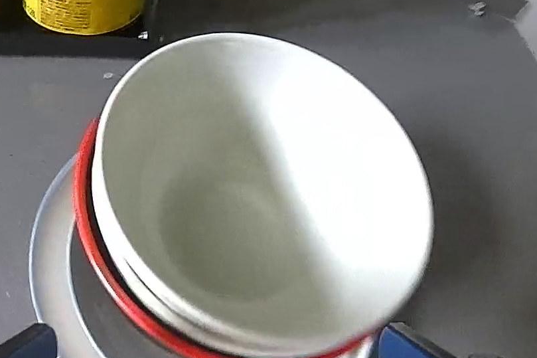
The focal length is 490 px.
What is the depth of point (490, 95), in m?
0.535
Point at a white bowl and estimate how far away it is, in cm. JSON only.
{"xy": [259, 190], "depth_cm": 28.5}
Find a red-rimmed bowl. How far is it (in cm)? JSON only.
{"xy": [160, 331], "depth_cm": 19.1}
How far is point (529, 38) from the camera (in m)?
0.746
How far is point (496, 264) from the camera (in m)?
0.408
